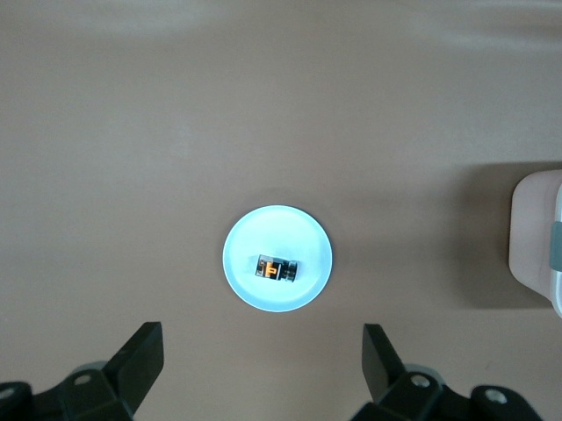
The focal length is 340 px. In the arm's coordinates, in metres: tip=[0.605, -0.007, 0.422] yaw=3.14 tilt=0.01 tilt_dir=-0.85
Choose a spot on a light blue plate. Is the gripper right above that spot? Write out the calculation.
Light blue plate: pixel (285, 232)
Where the gripper would land: (279, 230)
Gap right in the picture ≈ 0.011 m
Gap up in the picture ≈ -0.005 m
Picture right, in the arm's axes = (cos(yaw), sin(yaw)) = (cos(3.14), sin(3.14)) = (-1.000, 0.002)
Picture up, in the arm's axes = (-sin(yaw), cos(yaw)) = (-0.002, -1.000)
Move = gap right × picture right + gap up × picture up = 0.011 × (-1.000, 0.002) + (-0.005) × (-0.002, -1.000) = (-0.011, 0.005) m
Target = tip + move = (0.605, -0.007) + (-0.011, 0.005) = (0.594, -0.002) m
Distance to move = √((-0.011)² + 0.005²) = 0.012 m
Lined up (within 0.02 m)? 0.012 < 0.02, so yes
